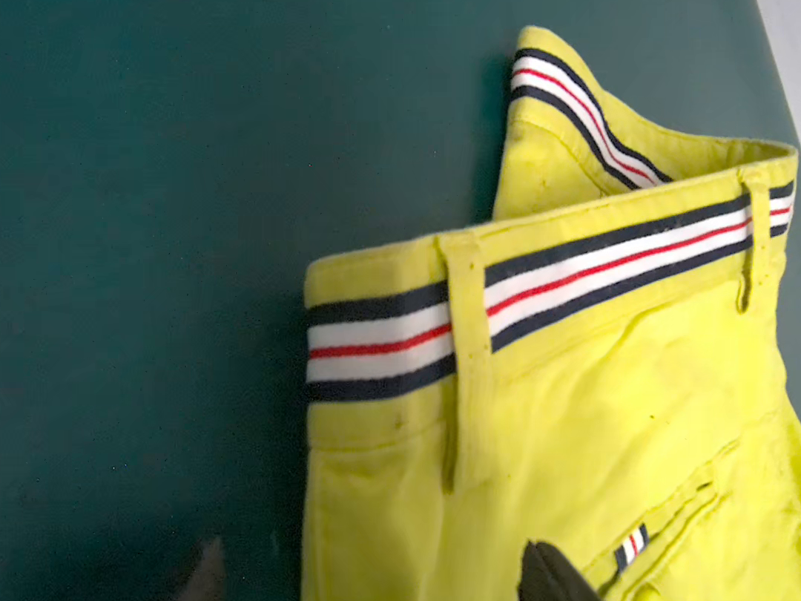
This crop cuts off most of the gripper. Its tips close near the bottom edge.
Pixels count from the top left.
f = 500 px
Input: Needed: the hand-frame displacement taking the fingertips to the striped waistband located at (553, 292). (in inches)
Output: Approximately 2 in right, 1 in up and 2 in forward.
